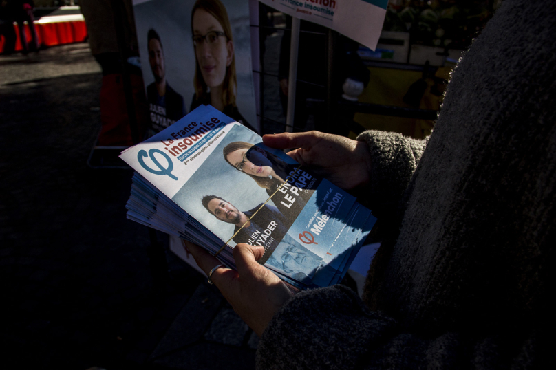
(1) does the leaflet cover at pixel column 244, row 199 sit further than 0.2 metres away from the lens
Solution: Yes.
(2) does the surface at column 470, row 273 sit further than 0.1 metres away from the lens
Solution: Yes.
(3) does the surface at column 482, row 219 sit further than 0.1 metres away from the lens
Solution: Yes.
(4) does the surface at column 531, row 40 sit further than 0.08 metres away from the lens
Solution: Yes.
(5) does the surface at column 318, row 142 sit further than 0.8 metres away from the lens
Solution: No.
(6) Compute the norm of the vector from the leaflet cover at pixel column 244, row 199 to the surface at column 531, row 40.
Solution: Around 20.9 centimetres.
